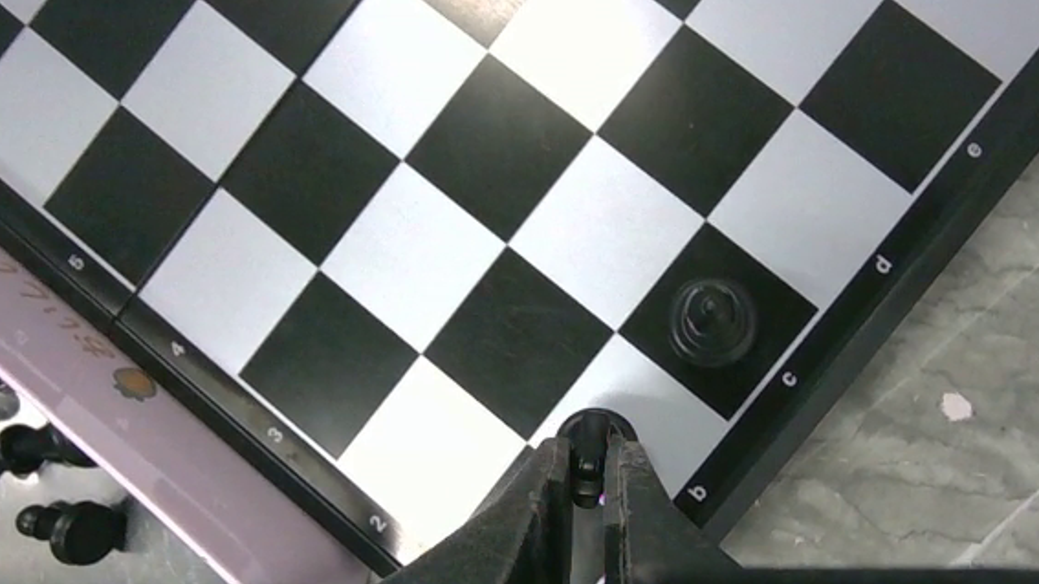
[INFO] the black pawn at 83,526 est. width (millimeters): 14
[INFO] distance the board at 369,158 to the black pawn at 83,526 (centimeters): 11.4
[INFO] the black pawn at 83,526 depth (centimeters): 19.1
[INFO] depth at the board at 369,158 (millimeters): 183
